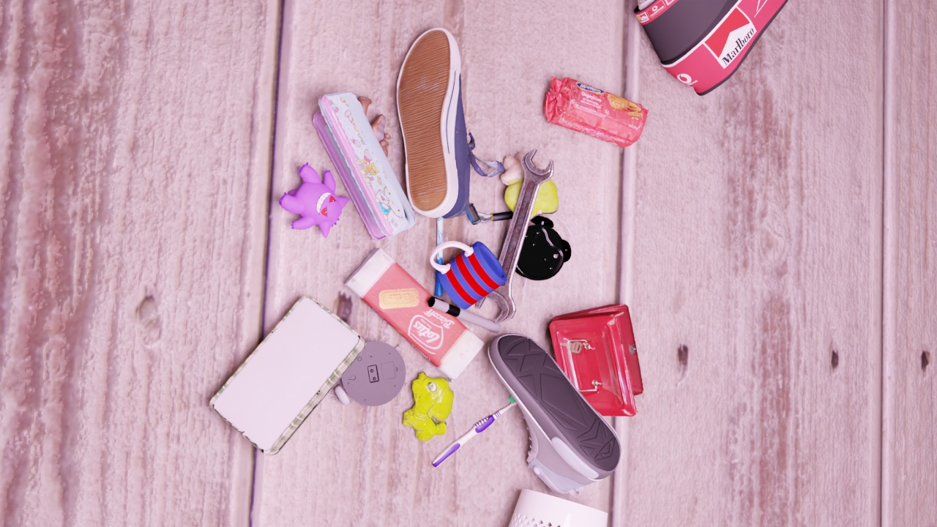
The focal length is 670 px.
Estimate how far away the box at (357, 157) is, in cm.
95.5
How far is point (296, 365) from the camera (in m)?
0.91
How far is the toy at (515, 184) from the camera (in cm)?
106.8
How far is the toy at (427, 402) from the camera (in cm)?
101.6
